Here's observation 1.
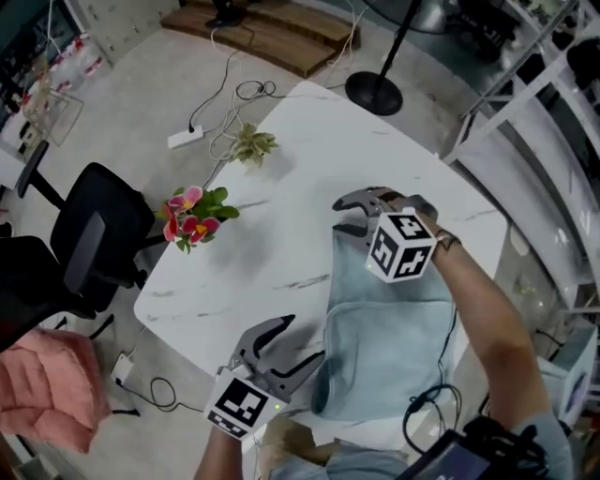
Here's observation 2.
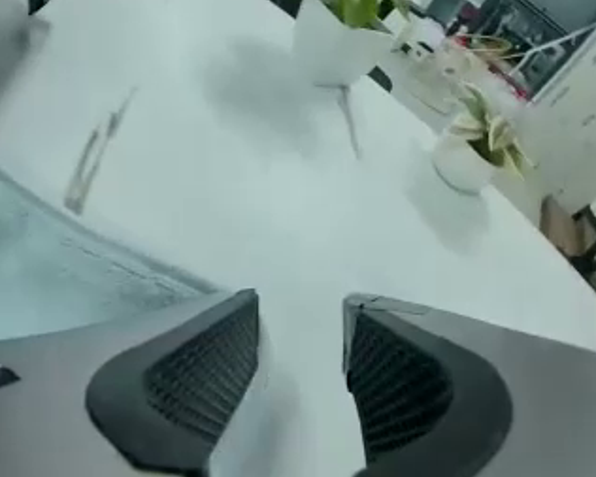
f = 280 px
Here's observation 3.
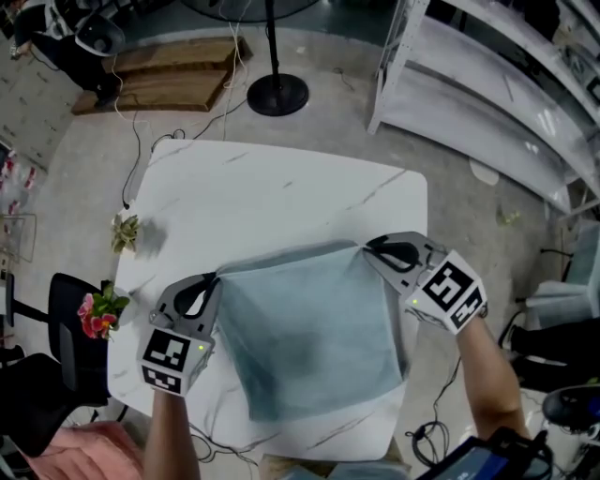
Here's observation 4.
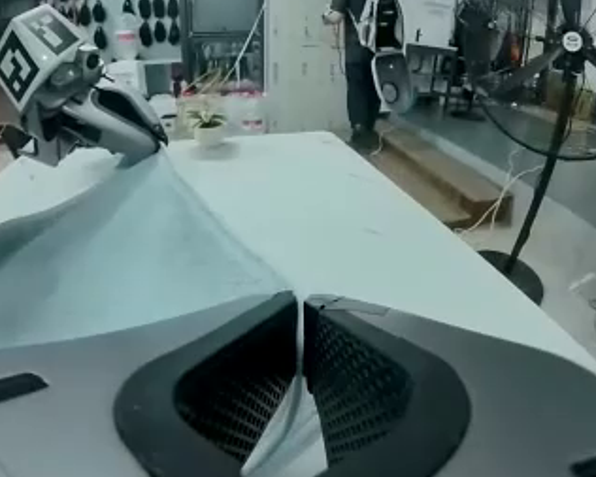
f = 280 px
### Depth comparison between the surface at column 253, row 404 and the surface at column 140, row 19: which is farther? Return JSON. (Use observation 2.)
{"result": "surface at column 140, row 19"}

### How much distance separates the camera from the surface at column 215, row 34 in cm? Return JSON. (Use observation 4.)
{"result_cm": 257.1}

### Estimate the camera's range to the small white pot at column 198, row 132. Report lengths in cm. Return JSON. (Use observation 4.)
{"result_cm": 48.6}

